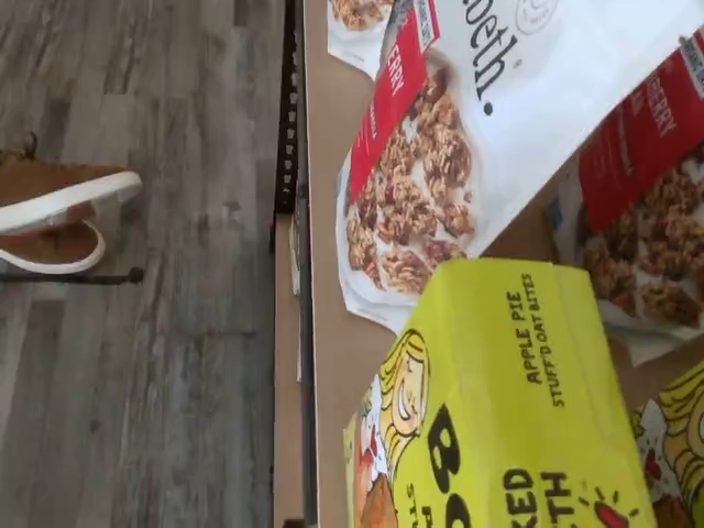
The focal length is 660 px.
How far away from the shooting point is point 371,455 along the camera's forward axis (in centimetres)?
25.9

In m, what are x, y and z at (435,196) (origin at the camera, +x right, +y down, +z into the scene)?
(0.030, -0.032, 0.269)

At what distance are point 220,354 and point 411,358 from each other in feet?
3.103

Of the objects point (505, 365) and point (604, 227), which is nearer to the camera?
point (505, 365)

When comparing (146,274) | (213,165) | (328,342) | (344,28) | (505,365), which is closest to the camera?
(505,365)

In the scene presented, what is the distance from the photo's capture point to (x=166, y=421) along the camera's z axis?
1044 millimetres

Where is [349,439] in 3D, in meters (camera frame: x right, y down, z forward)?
(-0.006, 0.074, 0.302)

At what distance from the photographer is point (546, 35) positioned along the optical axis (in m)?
0.215

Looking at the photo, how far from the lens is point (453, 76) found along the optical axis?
257 mm

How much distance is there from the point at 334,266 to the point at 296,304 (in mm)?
744

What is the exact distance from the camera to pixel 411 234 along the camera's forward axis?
11.32 inches

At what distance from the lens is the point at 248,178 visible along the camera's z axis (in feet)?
4.400

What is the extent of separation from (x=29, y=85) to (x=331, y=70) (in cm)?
119.1

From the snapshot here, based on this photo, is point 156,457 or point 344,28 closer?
point 344,28

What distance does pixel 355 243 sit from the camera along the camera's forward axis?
0.331 meters

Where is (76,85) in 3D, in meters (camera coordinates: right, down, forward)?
(-0.606, -0.405, 1.421)

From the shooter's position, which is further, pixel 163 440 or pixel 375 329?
pixel 163 440

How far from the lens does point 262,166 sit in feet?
4.480

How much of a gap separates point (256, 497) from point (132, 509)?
0.177 metres

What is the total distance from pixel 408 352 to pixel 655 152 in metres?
0.178

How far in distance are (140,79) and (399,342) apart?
55.01 inches

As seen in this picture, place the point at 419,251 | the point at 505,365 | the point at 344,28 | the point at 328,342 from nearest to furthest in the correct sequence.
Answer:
the point at 505,365
the point at 419,251
the point at 328,342
the point at 344,28

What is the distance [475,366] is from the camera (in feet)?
0.575
